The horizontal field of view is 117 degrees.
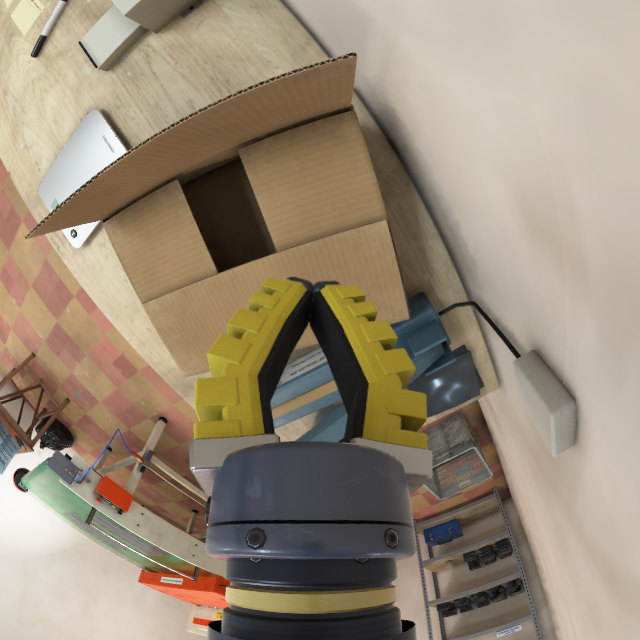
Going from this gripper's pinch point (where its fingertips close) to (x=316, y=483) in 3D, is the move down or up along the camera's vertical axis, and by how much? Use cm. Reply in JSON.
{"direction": "down", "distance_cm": 2.9}

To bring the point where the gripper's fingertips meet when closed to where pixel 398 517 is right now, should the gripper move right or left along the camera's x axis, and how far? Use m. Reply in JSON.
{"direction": "right", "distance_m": 0.019}

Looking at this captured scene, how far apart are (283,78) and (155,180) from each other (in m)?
0.201

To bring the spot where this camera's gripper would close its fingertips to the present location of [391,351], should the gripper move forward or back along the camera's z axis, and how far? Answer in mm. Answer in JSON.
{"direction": "back", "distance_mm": 23}

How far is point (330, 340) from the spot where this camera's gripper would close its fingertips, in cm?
1.3

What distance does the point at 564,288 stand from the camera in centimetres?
15.9

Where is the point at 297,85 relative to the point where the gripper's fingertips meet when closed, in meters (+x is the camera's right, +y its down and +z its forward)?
(-0.013, -0.169, 0.058)

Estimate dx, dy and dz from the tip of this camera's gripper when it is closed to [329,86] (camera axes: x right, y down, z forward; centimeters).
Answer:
(1.1, -18.4, 7.6)

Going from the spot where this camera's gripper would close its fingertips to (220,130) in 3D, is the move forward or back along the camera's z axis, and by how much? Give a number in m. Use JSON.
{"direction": "forward", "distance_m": 0.102}

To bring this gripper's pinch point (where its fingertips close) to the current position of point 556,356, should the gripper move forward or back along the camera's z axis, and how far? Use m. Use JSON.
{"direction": "forward", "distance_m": 0.099}

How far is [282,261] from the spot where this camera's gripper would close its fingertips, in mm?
248

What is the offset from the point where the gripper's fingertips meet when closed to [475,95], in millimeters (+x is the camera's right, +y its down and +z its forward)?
(91, -128, 7)

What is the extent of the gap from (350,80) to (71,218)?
0.302 metres

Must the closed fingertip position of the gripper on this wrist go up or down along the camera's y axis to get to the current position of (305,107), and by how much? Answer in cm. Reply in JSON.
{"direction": "up", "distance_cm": 19.2}

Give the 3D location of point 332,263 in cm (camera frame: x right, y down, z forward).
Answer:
(1.4, -6.5, 35.7)

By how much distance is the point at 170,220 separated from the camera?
338 millimetres

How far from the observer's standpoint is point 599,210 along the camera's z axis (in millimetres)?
91

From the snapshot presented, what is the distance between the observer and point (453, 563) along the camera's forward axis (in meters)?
2.218

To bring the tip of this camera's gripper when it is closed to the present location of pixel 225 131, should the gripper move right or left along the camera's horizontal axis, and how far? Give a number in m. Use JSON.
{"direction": "left", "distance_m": 0.079}

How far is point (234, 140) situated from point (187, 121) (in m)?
0.103
